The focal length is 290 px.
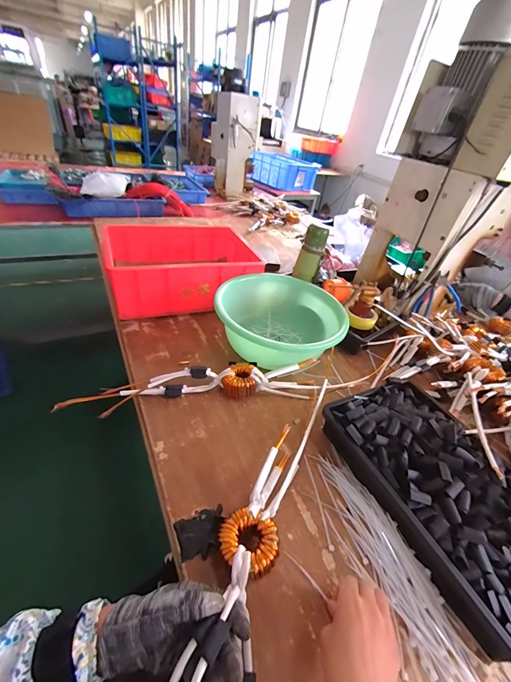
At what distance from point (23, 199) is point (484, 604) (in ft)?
5.516

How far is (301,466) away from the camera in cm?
49.8

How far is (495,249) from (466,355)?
65.4cm

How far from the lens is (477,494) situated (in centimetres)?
42.4

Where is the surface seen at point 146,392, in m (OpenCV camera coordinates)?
(-0.206, 0.098, 0.546)

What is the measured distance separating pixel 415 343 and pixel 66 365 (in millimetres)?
1523

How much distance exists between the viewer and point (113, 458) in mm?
1287

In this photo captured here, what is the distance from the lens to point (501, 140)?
0.592 m

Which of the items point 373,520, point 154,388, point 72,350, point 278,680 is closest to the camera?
point 278,680

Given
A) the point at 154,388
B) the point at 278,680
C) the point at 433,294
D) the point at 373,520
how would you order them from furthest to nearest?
the point at 433,294 → the point at 154,388 → the point at 373,520 → the point at 278,680

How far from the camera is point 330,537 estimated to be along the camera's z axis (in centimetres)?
41.5

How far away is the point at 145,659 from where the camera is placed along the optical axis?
283 millimetres

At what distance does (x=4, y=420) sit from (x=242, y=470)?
1.221 metres

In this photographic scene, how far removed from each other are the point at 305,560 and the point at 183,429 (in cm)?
26.9

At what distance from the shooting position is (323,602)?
1.168 feet

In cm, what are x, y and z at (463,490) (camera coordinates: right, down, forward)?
(30.3, 21.8, 42.0)

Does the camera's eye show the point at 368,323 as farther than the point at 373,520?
Yes

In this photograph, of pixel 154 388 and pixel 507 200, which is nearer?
pixel 154 388

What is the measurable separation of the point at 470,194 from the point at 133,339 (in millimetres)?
845

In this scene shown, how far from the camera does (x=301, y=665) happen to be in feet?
1.029

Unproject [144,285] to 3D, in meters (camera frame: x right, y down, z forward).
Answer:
(-0.262, -0.132, 0.680)

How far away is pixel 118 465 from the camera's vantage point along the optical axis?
1.284 m

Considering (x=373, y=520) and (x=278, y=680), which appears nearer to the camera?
(x=278, y=680)
